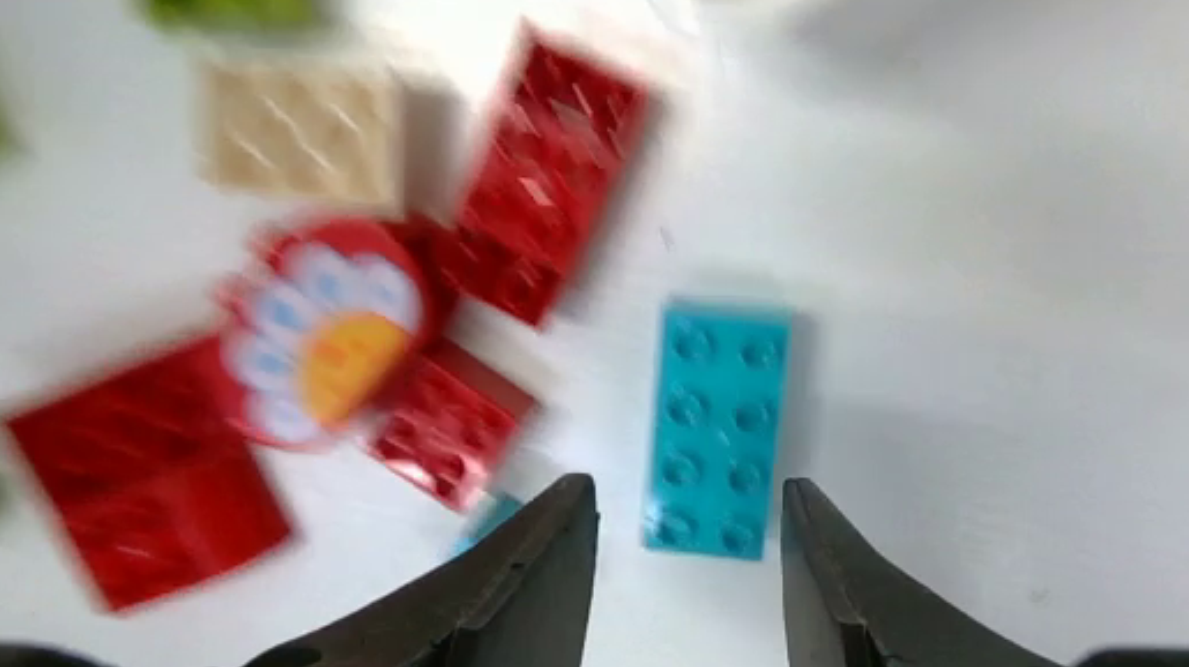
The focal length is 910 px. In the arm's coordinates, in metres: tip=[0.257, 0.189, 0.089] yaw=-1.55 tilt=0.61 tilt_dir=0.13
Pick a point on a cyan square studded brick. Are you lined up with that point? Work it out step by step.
Cyan square studded brick: pixel (723, 361)
Spot straight below the gripper: (720, 385)
Offset right in the picture ≈ 0.000 m
Offset up in the picture ≈ 0.006 m
Picture right, in the arm's axes = (cos(yaw), sin(yaw)) = (cos(-1.55), sin(-1.55)) = (0.021, -1.000)
Picture up, in the arm's axes = (-sin(yaw), cos(yaw)) = (1.000, 0.021)
Move = offset right * picture right + offset up * picture up = 0.000 * (0.021, -1.000) + 0.006 * (1.000, 0.021) = (0.006, 0.000) m
New position = tip + move = (0.257, 0.189) + (0.006, 0.000) = (0.263, 0.189) m
Length of the move = sqrt(0.006^2 + 0.000^2) = 0.006 m
Lined up (within 0.02 m)? 0.006 < 0.02, so yes
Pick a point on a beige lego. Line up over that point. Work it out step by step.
Beige lego: pixel (296, 130)
Spot straight below the gripper: (720, 385)
Offset right in the picture ≈ -0.098 m
Offset up in the picture ≈ 0.059 m
Picture right, in the arm's axes = (cos(yaw), sin(yaw)) = (cos(-1.55), sin(-1.55)) = (0.021, -1.000)
Picture up, in the arm's axes = (-sin(yaw), cos(yaw)) = (1.000, 0.021)
Move = offset right * picture right + offset up * picture up = -0.098 * (0.021, -1.000) + 0.059 * (1.000, 0.021) = (0.057, 0.099) m
New position = tip + move = (0.257, 0.189) + (0.057, 0.099) = (0.314, 0.288) m
Length of the move = sqrt(0.057^2 + 0.099^2) = 0.114 m
Already lined up (within 0.02 m)? 0.114 >= 0.02, so no
